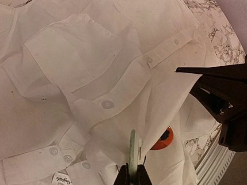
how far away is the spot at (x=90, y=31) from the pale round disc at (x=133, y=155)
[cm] approximately 21.5 cm
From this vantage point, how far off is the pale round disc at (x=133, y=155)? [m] approximately 0.090 m
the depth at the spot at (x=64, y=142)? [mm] approximately 197 mm
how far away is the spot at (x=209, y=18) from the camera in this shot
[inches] approximately 15.6 in
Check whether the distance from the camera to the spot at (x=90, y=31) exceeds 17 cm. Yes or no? yes
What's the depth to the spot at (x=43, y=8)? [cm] approximately 21.2 cm
